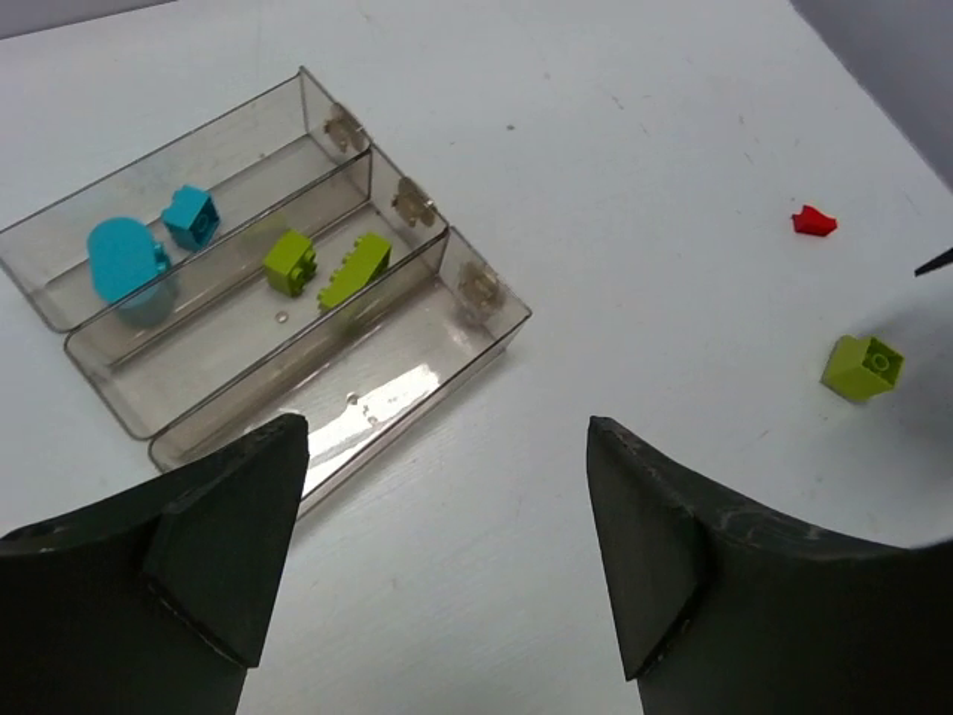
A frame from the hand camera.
If the gripper shifted slightly left, as seen from its camera, would its distance to the lime-green brick at column 861, row 371 become smaller or larger?
Answer: larger
If the small lime lego at column 368, row 259 were exchanged with the lime-green brick at column 861, row 371, would the small lime lego at column 368, row 259 have to travel rightward in the camera's view?
Answer: yes
A graduated filter darkens the photo progressively toward its bottom edge. Which of the lime-green brick at column 861, row 371 or the small lime lego at column 368, row 259 gets darkened more?
Answer: the lime-green brick
Shifting the gripper to the camera's left: is that moving closer to the small lime lego at column 368, row 259?
Answer: yes
